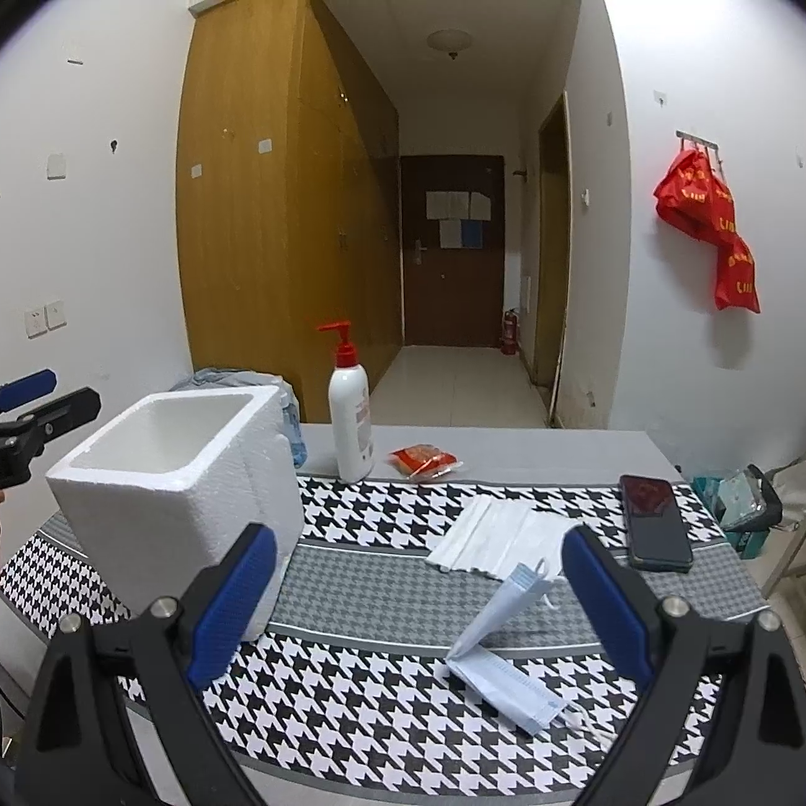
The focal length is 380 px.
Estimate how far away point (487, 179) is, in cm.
316.7
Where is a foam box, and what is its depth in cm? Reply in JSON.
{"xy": [157, 496], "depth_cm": 18.9}
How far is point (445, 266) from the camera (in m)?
3.617
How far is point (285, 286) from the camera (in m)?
1.382
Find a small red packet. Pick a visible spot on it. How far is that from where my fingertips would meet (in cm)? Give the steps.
Where the fingertips would meet: at (421, 526), depth: about 12.9 cm
Small red packet: at (422, 463), depth: about 47.8 cm
Forward = object depth - fingertip depth = 47.8 - 12.9 = 34.9 cm
Right of the fingertips: about 0.4 cm
Down from the fingertips: about 1.6 cm
Total distance = sqrt(forward^2 + right^2 + down^2) = sqrt(34.9^2 + 0.4^2 + 1.6^2) = 34.9 cm
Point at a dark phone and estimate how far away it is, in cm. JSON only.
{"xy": [656, 527], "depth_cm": 35.2}
